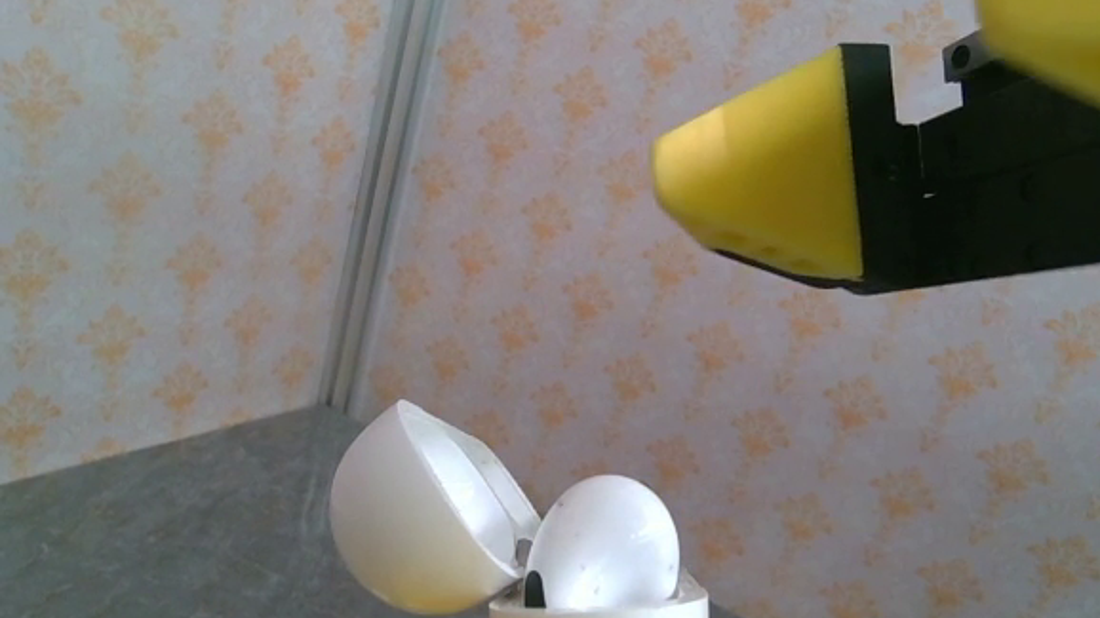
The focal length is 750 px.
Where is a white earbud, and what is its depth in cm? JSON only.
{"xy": [606, 548], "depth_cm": 6.9}
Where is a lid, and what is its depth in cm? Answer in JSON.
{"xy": [429, 514], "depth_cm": 6.5}
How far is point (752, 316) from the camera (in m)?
0.71
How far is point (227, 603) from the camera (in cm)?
51.8
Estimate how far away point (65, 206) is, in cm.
55.3
